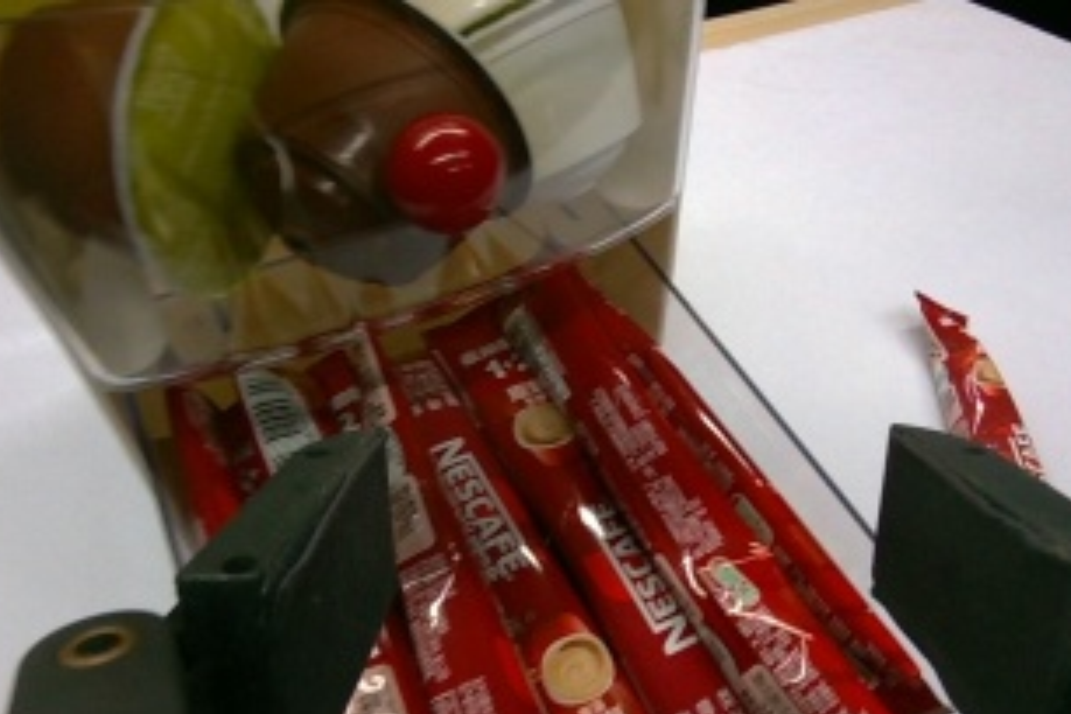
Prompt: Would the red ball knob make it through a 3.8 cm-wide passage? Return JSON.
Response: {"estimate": true}

